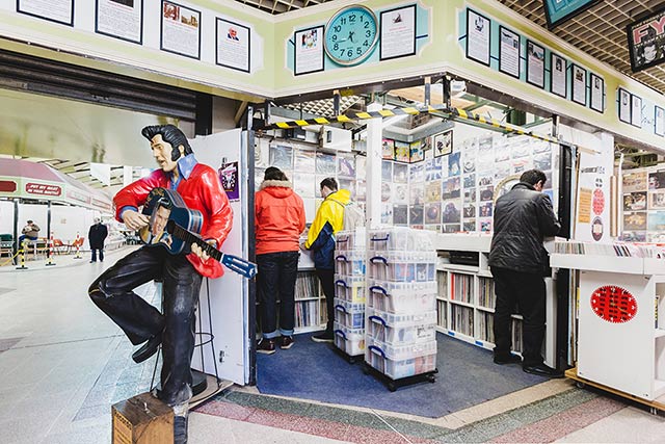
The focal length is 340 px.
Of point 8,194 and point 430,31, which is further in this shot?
point 8,194

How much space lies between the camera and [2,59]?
2117 millimetres

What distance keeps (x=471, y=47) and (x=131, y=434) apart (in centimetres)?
286

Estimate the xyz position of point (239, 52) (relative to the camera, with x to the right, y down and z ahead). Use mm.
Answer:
(-673, -1227, 2459)

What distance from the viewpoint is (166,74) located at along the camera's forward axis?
2.20 m

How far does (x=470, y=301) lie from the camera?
3.70 m

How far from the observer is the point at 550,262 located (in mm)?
2797

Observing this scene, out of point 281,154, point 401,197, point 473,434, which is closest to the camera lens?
point 473,434

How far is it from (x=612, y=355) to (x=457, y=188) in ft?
9.43

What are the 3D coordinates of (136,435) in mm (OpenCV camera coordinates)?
(-778, 846, 1349)

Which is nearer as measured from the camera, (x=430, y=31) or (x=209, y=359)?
(x=430, y=31)

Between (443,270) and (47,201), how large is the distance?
16.7 metres

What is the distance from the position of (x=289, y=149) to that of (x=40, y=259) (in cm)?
1431

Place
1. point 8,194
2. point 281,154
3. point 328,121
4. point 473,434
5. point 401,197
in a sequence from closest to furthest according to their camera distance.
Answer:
1. point 473,434
2. point 328,121
3. point 281,154
4. point 401,197
5. point 8,194

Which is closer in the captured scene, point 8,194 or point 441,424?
point 441,424

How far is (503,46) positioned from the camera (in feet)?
8.25

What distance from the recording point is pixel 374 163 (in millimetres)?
2980

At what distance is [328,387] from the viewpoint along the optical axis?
258 centimetres

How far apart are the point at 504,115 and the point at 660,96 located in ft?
5.76

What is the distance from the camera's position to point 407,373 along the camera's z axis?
2.59 meters

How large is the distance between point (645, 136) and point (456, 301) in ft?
9.50

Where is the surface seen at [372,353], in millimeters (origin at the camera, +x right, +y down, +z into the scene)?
(331, 1083, 2809)

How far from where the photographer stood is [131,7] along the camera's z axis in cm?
207
